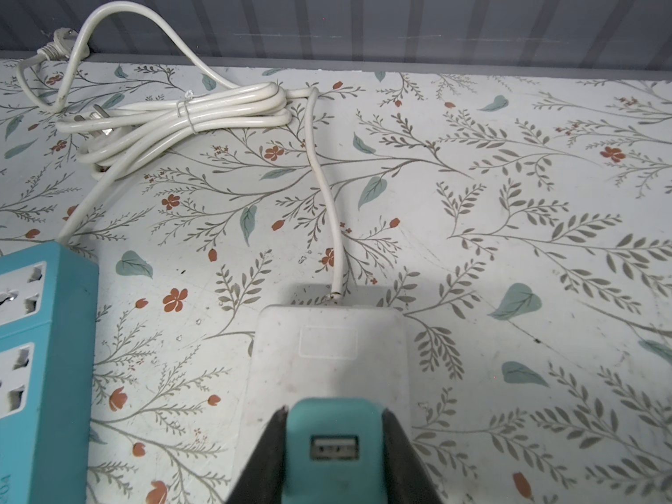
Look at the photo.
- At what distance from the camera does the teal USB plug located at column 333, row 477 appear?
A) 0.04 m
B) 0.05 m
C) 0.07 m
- C) 0.07 m
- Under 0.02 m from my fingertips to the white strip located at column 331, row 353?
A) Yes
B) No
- B) No
